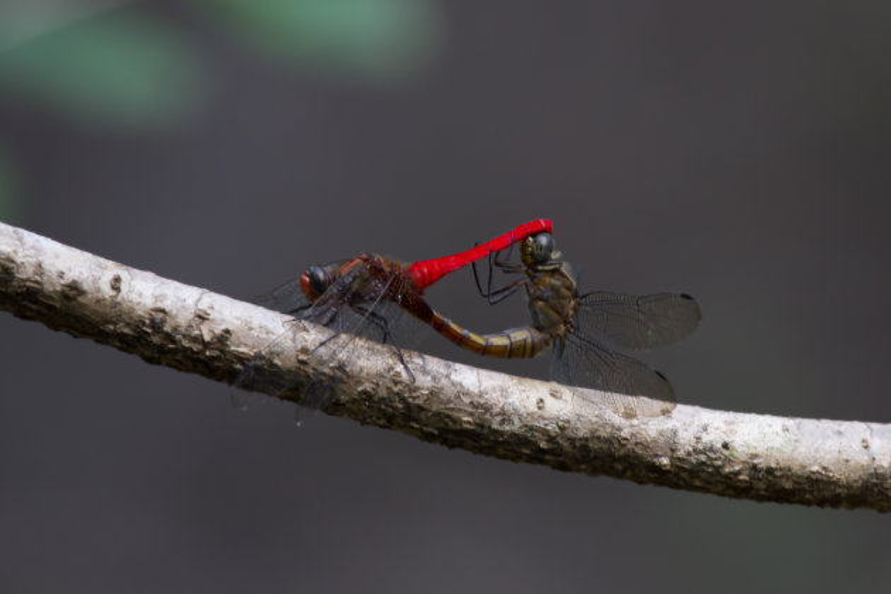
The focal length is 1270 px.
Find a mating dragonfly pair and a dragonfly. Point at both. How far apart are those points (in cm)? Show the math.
Mating dragonfly pair: pixel (550, 325), depth: about 22.8 cm
Dragonfly: pixel (361, 307), depth: about 20.3 cm
Offset across the image: about 3.2 cm
Depth offset = 22.8 - 20.3 = 2.5 cm
Total distance = sqrt(offset across the image^2 + depth offset^2) = sqrt(3.2^2 + 2.5^2) = 4.1 cm
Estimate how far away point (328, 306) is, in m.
0.199
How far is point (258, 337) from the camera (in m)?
0.180
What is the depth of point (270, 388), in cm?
18.3
